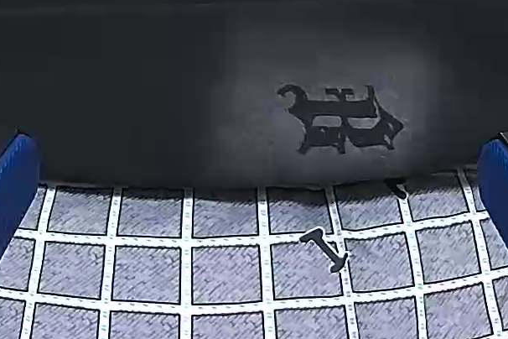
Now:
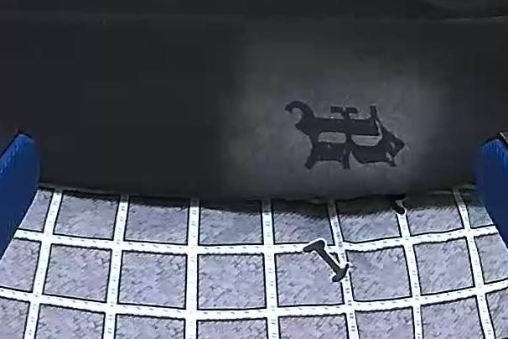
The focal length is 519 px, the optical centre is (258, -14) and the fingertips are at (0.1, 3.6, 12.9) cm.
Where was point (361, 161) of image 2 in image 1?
[358, 145]
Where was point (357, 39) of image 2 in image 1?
[352, 17]
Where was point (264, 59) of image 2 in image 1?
[257, 43]
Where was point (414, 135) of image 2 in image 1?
[414, 115]
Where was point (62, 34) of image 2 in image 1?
[51, 28]
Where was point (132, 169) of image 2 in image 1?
[122, 162]
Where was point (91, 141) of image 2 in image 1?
[81, 135]
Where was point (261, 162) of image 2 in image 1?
[254, 150]
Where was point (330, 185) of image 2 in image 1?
[325, 171]
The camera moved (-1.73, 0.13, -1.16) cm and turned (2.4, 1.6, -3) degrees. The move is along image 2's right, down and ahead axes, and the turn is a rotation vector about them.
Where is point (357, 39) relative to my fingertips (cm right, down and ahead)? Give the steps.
In image 1: (352, 17)
Lens distortion: small
Without the rotation = (352, 17) rotated by (-2.4, -1.6, 3) degrees = (335, 43)
Parallax in x = 335 - 357 = -22 px
Pixels from centre = 335 - 258 = 77 px
Depth = (focal length × move right - pixels from centre × move ahead) / parallax = (519 × (-1.73) - 77 × (-1.16)) / (-22) = (-897.87 - (-89.32)) / (-22) = -808.55 / (-22) = 36.8 cm
Right of the camera = (x - centre x) × depth / focal length = (357 - 258) × 36.8 / 519 = 7.0 cm
Down from the camera = (y - centre y) × depth / focal length = (39 - (-14)) × 36.8 / 519 = 3.8 cm
Offset = (right, down, depth) - fingertips = (7.0, 3.8, 36.8) - (0.1, 3.6, 12.9) = (6.9, 0.2, 23.9) cm
If I closed now, would that point be between the fingertips? no
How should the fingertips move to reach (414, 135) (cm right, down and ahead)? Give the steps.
In image 1: (414, 115)
Lens distortion: too large to triangulate
Depth by eye ≈ 30.7 cm
Right of the camera ≈ 9.8 cm
Down from the camera ≈ 9.4 cm
Offset = (right, down, depth) - fingertips = (9.8, 9.4, 30.7) - (0.1, 3.6, 12.9) = (9.7, 5.8, 17.8) cm
If I closed now, would that point be between the fingertips? no
